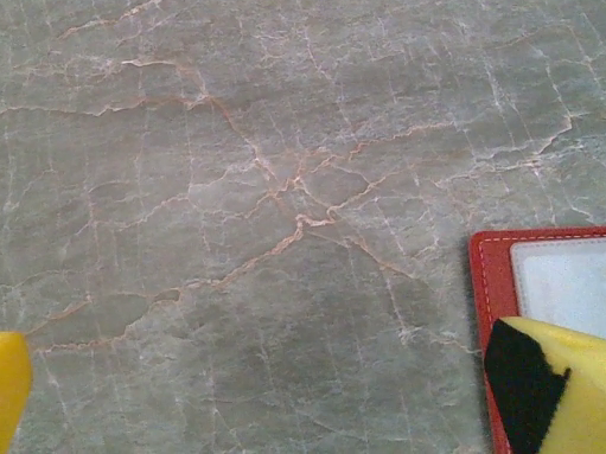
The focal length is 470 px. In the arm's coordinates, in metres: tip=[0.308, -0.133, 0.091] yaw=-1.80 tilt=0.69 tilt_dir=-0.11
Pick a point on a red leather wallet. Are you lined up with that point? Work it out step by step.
Red leather wallet: pixel (491, 276)
Spot straight below the gripper: (281, 315)
Gap right in the picture ≈ 0.073 m
Gap up in the picture ≈ 0.012 m
Picture right, in the arm's axes = (cos(yaw), sin(yaw)) = (cos(-1.80), sin(-1.80)) = (-0.227, -0.974)
Picture up, in the arm's axes = (-sin(yaw), cos(yaw)) = (0.974, -0.227)
Move = gap right * picture right + gap up * picture up = 0.073 * (-0.227, -0.974) + 0.012 * (0.974, -0.227) = (-0.005, -0.074) m
Goal = tip + move = (0.308, -0.133) + (-0.005, -0.074) = (0.303, -0.207) m
Distance to move = sqrt((-0.005)^2 + (-0.074)^2) = 0.074 m
Lined up (within 0.02 m)? 0.074 >= 0.02, so no
